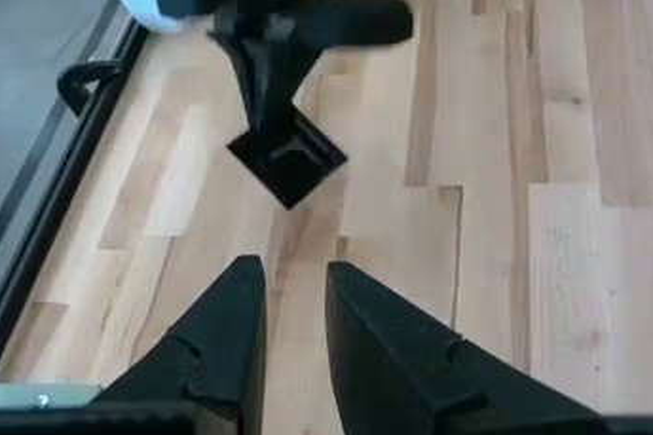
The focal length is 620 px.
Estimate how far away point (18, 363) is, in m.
0.504
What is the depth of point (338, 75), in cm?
56.2
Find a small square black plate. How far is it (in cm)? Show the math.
Location: (289, 166)
Endpoints: (260, 180), (315, 125)
Size in pixels = √((315 − 260)² + (180 − 125)²) = 78 px
Real size ≈ 5.7 cm
Distance = focal length × real size / size in pixels = 620 × 5.7 / 78 = 45.3 cm
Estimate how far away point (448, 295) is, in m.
0.402
